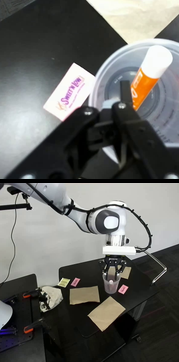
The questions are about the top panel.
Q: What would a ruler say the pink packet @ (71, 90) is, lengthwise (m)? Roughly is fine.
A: I'd guess 0.06 meters.
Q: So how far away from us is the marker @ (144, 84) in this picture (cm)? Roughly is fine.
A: Looks like 18 centimeters.
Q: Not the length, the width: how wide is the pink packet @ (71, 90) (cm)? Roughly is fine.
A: It measures about 4 centimeters.
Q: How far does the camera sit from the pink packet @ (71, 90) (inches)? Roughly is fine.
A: It's 10 inches away.
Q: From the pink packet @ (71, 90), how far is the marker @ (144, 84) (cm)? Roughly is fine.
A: Roughly 11 centimeters in a straight line.
